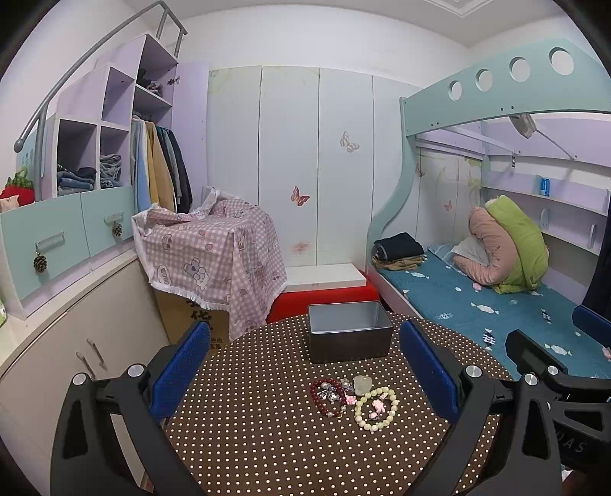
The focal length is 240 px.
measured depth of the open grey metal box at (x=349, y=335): 36.7 centimetres
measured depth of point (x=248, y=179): 149.9 centimetres
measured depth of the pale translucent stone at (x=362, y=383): 32.4 centimetres
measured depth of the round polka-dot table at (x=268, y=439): 23.7 centimetres
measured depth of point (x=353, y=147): 150.9 centimetres
